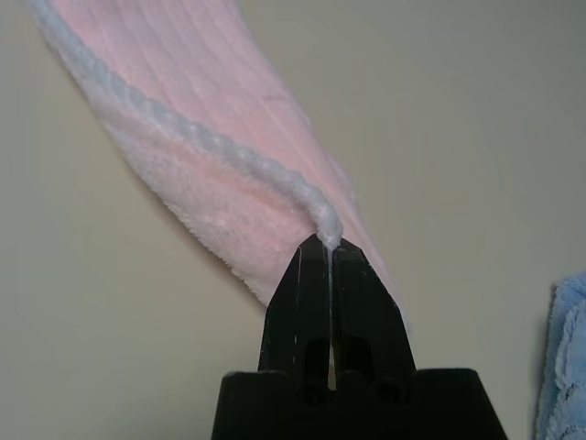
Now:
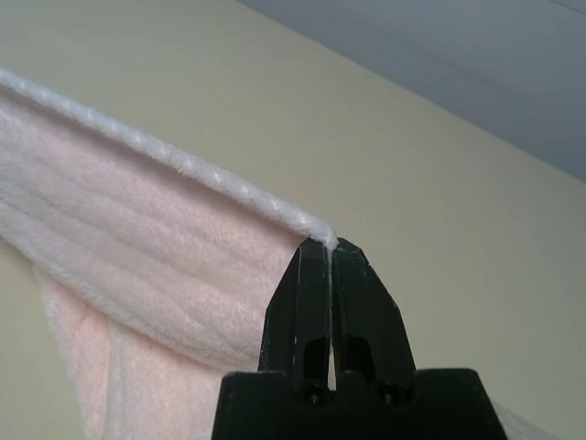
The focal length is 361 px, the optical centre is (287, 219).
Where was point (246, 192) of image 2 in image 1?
moved
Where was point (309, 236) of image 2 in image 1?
moved
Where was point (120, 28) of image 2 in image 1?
out of view
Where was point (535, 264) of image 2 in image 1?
out of view
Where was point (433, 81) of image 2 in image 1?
out of view
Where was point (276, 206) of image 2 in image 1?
moved
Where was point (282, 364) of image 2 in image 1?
on the gripper
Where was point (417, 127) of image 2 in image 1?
out of view
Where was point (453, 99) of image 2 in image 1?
out of view
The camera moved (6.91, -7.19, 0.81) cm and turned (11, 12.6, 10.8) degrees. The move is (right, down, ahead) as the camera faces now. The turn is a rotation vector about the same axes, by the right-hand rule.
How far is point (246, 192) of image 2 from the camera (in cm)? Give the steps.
In image 1: it moved, so can't triangulate
Estimated depth ≈ 14.0 cm
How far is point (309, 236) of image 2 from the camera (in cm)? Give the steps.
In image 1: it moved, so can't triangulate
Estimated depth ≈ 12.9 cm
